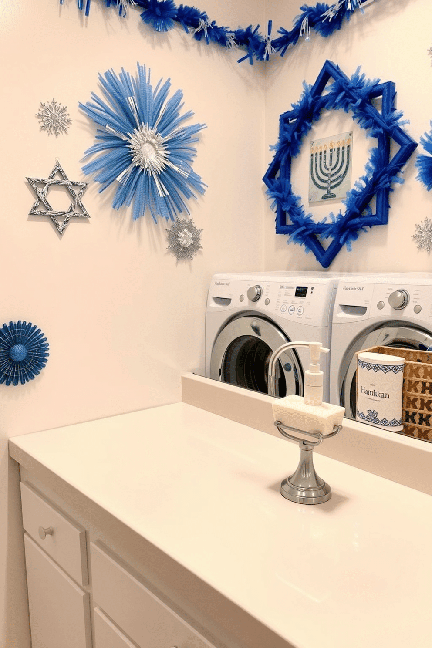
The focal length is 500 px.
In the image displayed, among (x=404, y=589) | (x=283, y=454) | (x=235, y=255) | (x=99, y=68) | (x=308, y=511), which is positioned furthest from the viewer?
(x=235, y=255)

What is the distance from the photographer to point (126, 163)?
170 cm

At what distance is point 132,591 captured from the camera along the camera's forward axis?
41.3 inches

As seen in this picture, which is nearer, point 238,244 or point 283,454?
point 283,454

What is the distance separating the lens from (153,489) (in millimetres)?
1175

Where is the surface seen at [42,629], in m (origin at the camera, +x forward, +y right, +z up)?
(1.53, -0.53, -0.92)

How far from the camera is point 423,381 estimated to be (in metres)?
1.20

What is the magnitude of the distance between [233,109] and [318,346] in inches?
52.5

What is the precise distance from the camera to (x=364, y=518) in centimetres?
104

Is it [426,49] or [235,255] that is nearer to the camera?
[426,49]

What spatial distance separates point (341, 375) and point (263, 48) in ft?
4.63

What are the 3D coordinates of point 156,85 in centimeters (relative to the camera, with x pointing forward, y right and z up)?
(177, -21, 84)

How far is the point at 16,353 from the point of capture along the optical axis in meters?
1.51

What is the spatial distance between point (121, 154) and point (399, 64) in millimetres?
965

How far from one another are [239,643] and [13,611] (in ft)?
3.62

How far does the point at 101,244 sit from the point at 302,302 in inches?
27.2

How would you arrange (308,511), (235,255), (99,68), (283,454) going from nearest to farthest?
1. (308,511)
2. (283,454)
3. (99,68)
4. (235,255)

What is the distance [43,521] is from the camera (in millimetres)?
1425

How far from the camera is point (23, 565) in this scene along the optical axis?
1.59 meters

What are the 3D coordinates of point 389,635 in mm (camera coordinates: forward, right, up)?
(705, 242, -435)

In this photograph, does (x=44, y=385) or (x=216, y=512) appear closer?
(x=216, y=512)

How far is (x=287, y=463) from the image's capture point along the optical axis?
1.33 m

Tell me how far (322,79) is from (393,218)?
605 mm
